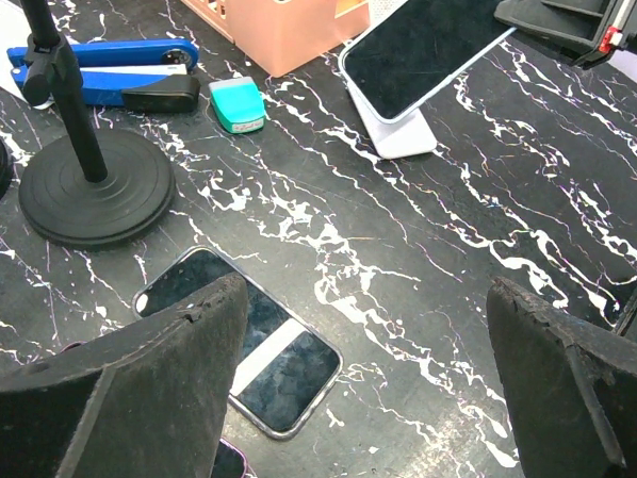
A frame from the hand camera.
left or right of the jaws: the phone near (417,49)
Tell me briefly.

Right for the phone near (417,49).

tcp to the phone near (417,49) along the approach axis, how far
Tell me briefly.

27.2 centimetres or so.

